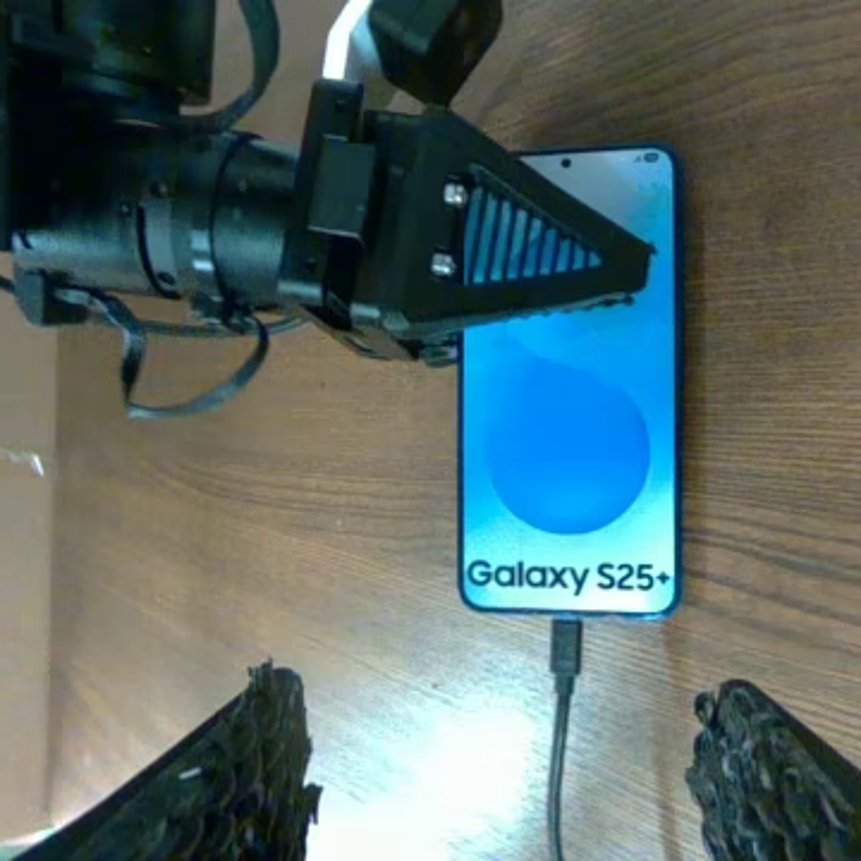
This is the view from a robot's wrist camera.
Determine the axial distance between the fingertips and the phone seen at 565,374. 18.0 cm in the pointing direction.
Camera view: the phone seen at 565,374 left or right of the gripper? The phone seen at 565,374? right.
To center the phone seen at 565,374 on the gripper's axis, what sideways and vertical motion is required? You'd move 1.6 cm right and 2.3 cm down.
